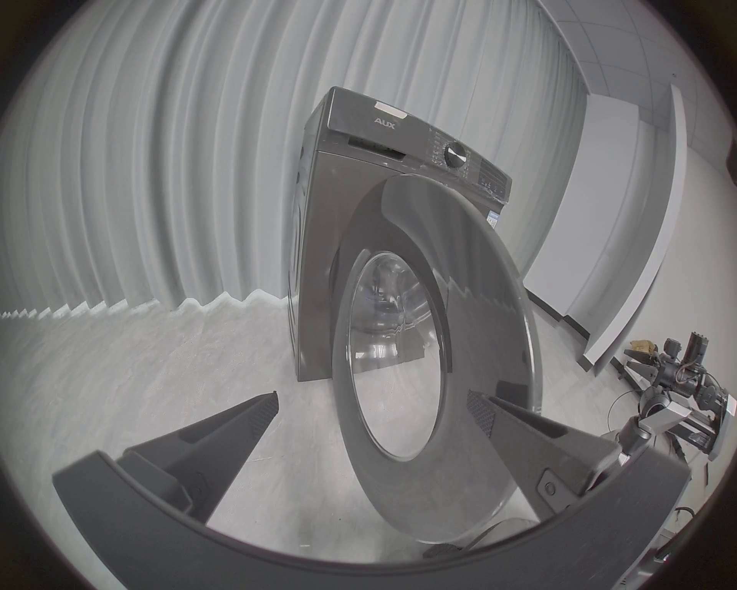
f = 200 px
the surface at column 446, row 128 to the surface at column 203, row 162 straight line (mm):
1164
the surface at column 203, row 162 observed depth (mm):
550
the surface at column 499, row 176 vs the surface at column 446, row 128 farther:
surface at column 446, row 128
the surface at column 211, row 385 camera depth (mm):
563
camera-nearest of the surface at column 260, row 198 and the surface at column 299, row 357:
surface at column 299, row 357
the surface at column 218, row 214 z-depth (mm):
690
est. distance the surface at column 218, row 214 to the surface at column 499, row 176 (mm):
1044
